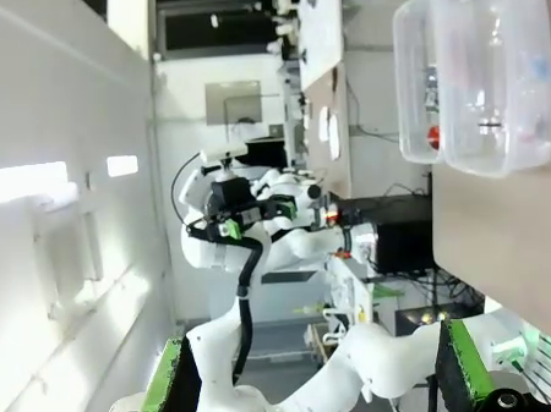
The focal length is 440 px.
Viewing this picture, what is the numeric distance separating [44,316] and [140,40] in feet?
11.16

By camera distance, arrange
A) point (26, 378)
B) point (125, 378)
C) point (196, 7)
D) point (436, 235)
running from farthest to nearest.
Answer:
point (196, 7)
point (125, 378)
point (26, 378)
point (436, 235)

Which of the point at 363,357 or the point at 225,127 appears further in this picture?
the point at 225,127

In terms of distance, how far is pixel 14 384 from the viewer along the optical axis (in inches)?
82.83

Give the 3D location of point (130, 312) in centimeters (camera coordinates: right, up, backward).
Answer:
(-140.5, -100.4, -405.2)

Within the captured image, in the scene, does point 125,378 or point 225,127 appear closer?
point 125,378

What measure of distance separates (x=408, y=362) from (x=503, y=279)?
9.63 inches

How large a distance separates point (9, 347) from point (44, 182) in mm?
1163

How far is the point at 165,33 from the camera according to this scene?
17.008 ft

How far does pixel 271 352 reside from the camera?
538.8 cm

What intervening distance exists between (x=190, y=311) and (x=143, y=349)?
1.49 m

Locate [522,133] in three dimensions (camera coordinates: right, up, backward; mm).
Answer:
(350, 108, -564)

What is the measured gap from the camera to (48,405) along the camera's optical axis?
7.850 feet

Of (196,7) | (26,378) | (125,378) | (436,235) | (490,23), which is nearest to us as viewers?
(490,23)

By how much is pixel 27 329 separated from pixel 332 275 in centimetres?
190.0

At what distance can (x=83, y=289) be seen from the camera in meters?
3.27

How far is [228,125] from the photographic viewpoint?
544.0 centimetres

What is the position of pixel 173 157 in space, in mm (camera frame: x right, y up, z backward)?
(-1293, 624, -5521)

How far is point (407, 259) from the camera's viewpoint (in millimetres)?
1997

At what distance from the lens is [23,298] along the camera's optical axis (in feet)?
7.86

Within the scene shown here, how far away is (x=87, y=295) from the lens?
130.91 inches

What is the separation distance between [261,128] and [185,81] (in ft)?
3.69

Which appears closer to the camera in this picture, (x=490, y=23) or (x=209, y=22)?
(x=490, y=23)
